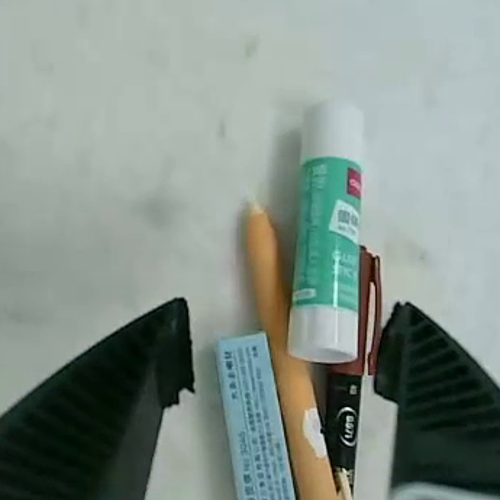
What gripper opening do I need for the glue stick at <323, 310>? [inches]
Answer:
About 0.8in.
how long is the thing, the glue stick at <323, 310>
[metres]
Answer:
About 0.091m.
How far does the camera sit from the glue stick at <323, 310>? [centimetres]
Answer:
About 20.4cm.
